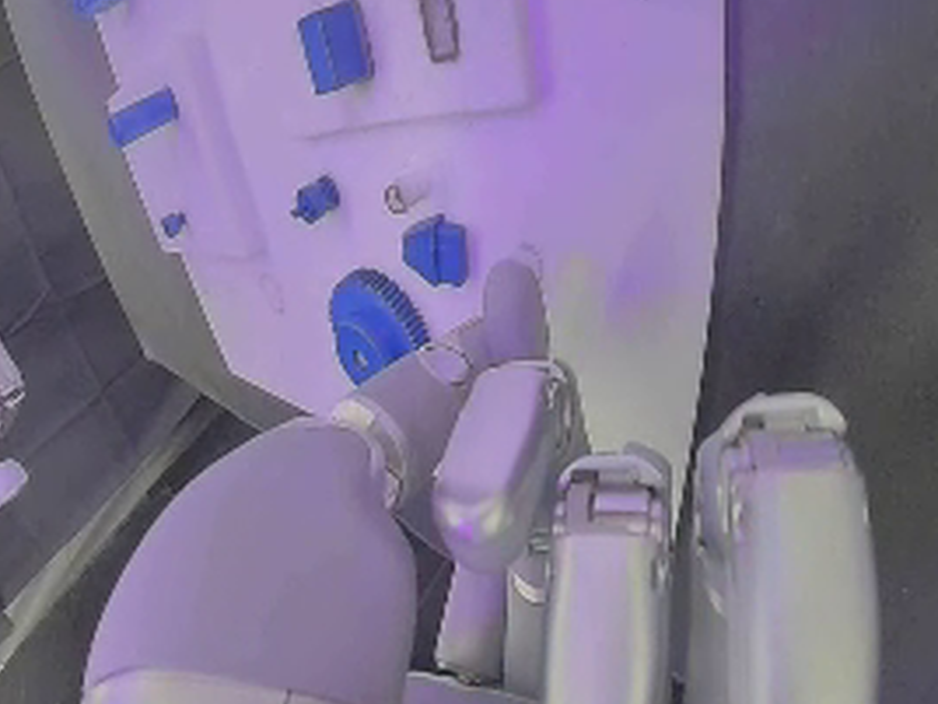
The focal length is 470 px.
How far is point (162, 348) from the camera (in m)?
0.579
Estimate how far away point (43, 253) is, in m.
0.848
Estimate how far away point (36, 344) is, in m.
0.882
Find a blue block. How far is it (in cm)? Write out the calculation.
Position in the image: (337, 47)
Edge pixels: (325, 7), (345, 81)
Apparent size = √((345 - 325)² + (81 - 7)²) = 77 px
True size ≈ 2.1 cm
Depth = focal length × true size / apparent size = 470 × 2.1 / 77 = 12.8 cm
